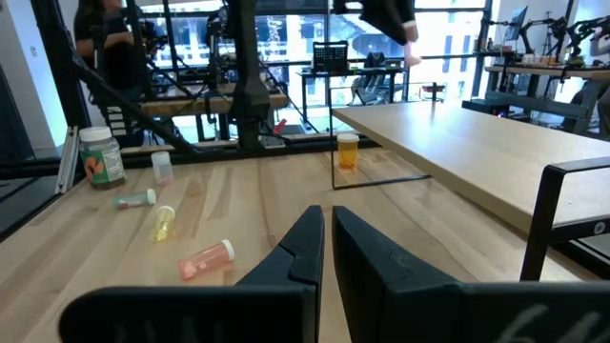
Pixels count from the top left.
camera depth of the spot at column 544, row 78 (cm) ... 333.2
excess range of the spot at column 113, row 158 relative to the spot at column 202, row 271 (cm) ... 23.0
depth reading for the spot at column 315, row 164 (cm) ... 68.6
